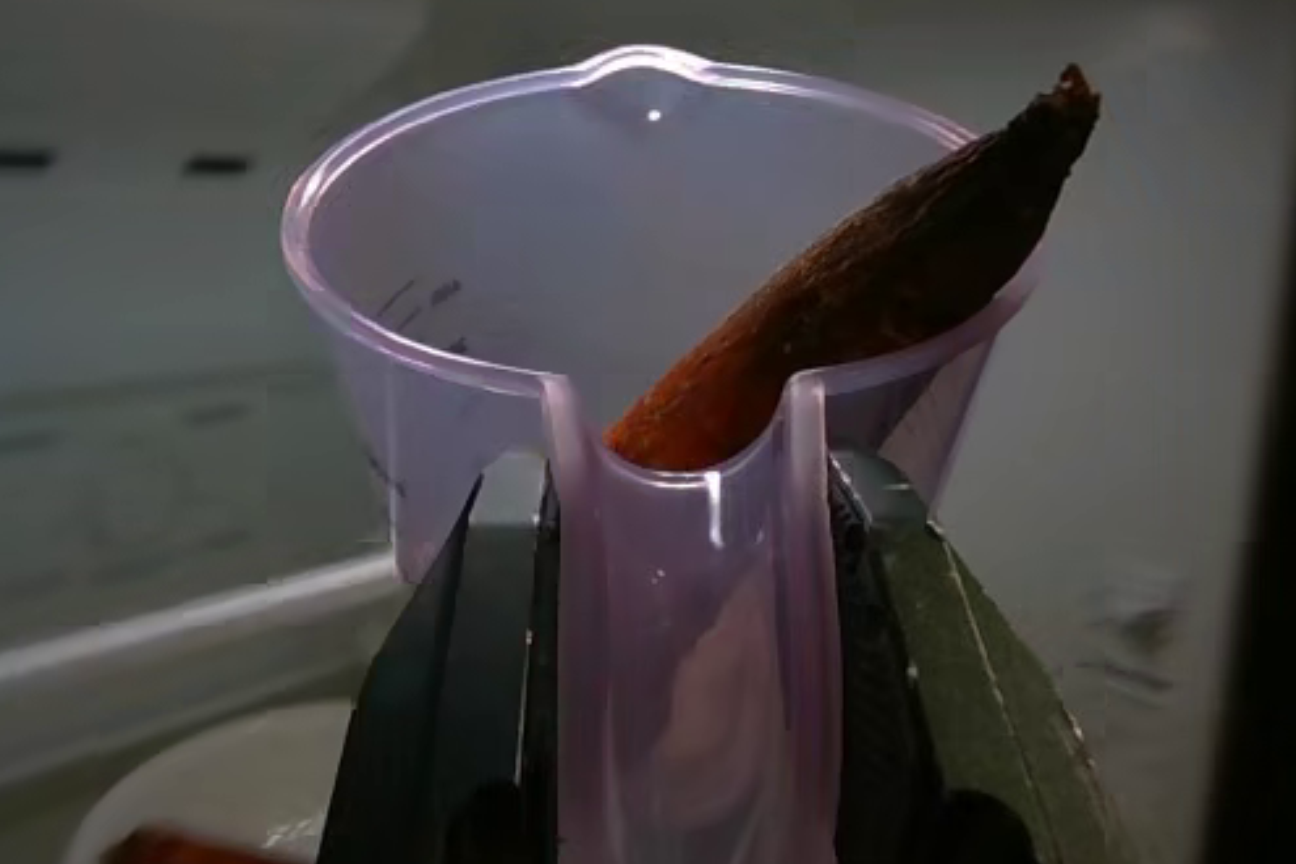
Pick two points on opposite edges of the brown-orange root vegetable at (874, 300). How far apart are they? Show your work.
Real size ~ 1.5 cm
Edges: (825, 233), (909, 347)
Size in pixels = sqrt((909 - 825)**2 + (347 - 233)**2) = 142 px
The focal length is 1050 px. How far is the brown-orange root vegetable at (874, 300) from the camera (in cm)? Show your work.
Distance = focal length * real size / size in pixels = 1050 * 1.5 / 142 = 11.1 cm
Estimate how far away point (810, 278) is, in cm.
11.4
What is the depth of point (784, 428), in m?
0.096
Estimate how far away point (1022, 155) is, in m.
0.106
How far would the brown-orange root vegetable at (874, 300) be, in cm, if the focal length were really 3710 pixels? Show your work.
Distance = focal length * real size / size in pixels = 3710 * 1.5 / 142 = 39.2 cm
